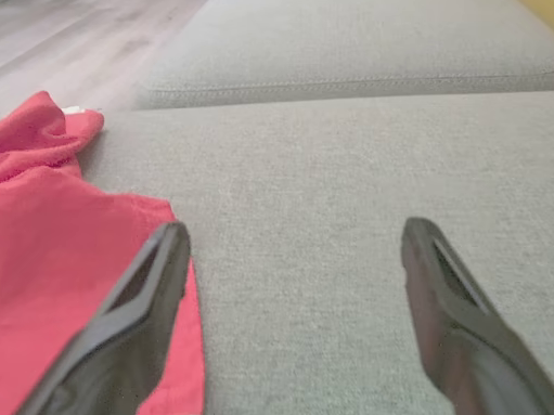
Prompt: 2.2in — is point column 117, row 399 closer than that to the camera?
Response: no

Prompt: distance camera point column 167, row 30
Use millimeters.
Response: It's roughly 2223mm from the lens.

